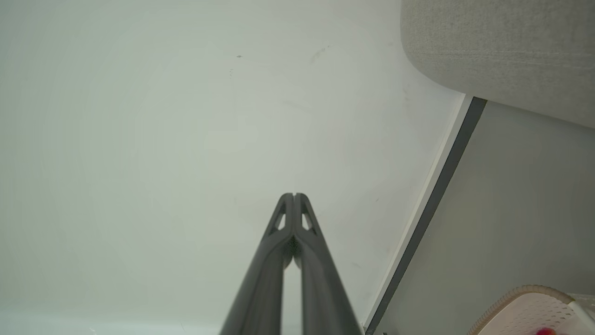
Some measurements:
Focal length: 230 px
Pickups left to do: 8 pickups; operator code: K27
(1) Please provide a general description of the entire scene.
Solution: A large, plain white surface with a few faint marks fills most of the view, and the two fingers of a dark gripper extend over it from the bottom. To the right, a dark strip runs diagonally beside a grey area. Part of a grey, fabric-like object and part of a pale container are visible at the right-hand corners.
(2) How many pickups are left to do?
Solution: 8 pickups
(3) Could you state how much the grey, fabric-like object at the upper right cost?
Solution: The price of that object cannot be determined from the photo.
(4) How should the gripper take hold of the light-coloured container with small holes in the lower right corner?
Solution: It should grasp the rim gently and keep the container level so that nothing inside spills out.
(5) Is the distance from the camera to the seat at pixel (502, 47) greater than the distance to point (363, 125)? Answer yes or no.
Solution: No
